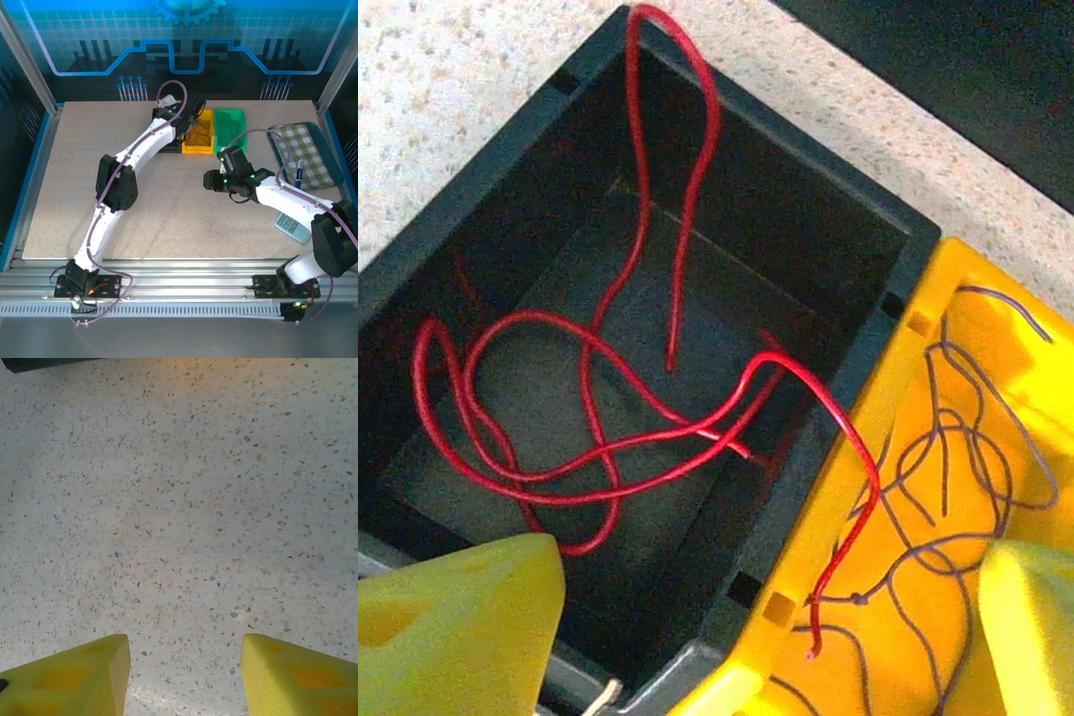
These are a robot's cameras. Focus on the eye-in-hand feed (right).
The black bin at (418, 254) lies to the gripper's left.
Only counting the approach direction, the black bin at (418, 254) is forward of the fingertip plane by 2.5 in.
